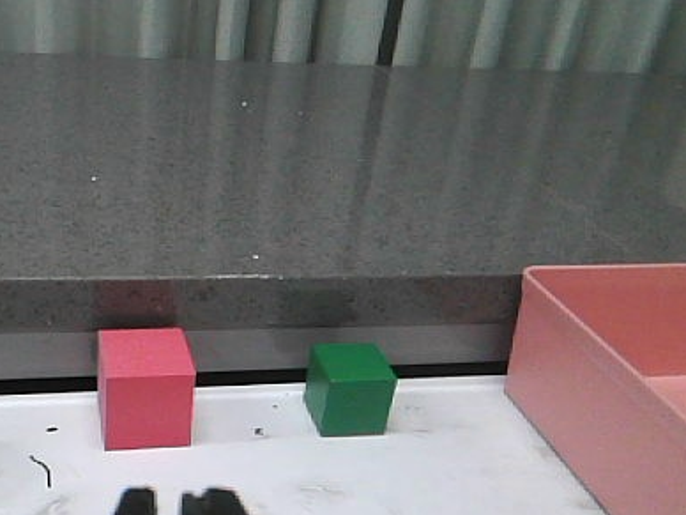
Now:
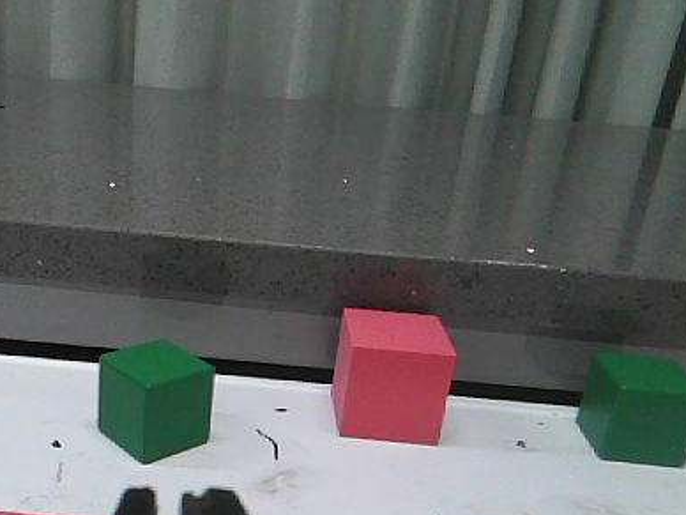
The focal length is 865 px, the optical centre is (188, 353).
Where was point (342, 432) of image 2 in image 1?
[107, 446]
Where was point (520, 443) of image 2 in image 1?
[258, 430]
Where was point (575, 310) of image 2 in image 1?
[295, 308]
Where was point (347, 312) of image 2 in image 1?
[101, 335]
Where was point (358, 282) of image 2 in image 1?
[108, 304]
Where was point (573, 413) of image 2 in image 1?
[301, 390]
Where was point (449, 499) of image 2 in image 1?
hidden
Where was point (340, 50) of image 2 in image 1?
[85, 0]
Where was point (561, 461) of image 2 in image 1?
[290, 444]
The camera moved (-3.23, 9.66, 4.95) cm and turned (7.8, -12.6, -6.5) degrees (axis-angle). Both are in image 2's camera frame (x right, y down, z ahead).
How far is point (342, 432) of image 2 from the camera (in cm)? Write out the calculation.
Same point in image 1: (107, 446)
Lens distortion: small
Without the rotation = (107, 446) rotated by (-7.8, 12.6, 6.5) degrees = (281, 569)
Shift in y = 569 - 432 = 137 px
Pixels from centre = 569 - 353 = 216 px
Depth = (focal length * move down - pixels from centre * move ahead) / shift = (865 * 9.66 - 216 * 4.95) / 137 = (8355.9 - 1069.2) / 137 = 7286.7 / 137 = 53.2 cm
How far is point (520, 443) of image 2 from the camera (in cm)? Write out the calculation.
Same point in image 1: (258, 430)
Lens distortion: small
Without the rotation = (258, 430) rotated by (-7.8, 12.6, 6.5) degrees = (443, 576)
Shift in y = 576 - 443 = 133 px
Pixels from centre = 576 - 353 = 223 px
Depth = (focal length * move down - pixels from centre * move ahead) / shift = (865 * 9.66 - 223 * 4.95) / 133 = (8355.9 - 1103.85) / 133 = 7252.05 / 133 = 54.5 cm
